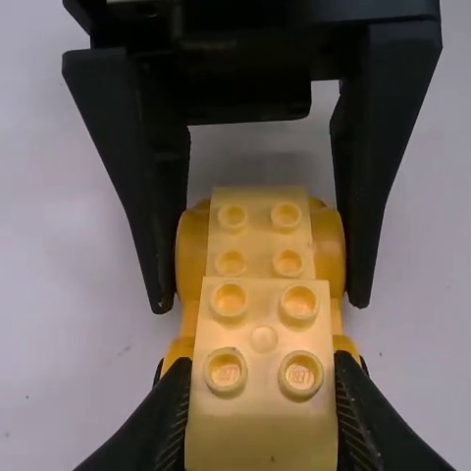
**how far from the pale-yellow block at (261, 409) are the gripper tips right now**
1.5 cm

